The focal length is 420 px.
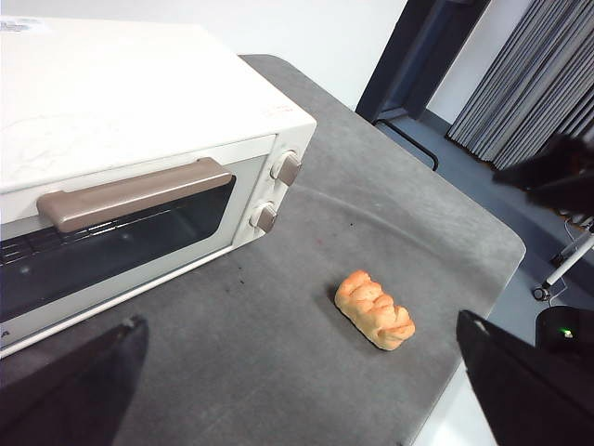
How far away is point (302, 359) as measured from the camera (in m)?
0.472

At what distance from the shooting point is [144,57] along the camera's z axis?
1.305 ft

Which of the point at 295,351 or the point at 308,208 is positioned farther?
the point at 308,208

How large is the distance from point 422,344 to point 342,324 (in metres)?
0.120

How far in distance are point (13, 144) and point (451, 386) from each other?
518 mm

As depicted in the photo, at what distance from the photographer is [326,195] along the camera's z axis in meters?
0.735

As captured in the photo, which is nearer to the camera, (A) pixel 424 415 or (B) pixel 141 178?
(B) pixel 141 178

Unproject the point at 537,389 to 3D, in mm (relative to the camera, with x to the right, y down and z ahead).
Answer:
(46, 33, 83)

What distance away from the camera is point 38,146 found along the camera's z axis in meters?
0.261

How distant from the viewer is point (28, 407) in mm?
76

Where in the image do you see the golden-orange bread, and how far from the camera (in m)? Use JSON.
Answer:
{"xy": [374, 309], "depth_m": 0.516}

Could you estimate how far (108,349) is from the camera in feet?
0.326

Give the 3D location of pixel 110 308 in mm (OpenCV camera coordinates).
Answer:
(-194, 85, 426)

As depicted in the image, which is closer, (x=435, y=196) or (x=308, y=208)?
(x=308, y=208)

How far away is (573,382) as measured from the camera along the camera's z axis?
0.080 metres

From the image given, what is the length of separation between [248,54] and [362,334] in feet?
2.613

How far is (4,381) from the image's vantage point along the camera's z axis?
342 millimetres

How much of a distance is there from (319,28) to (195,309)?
1.010 m
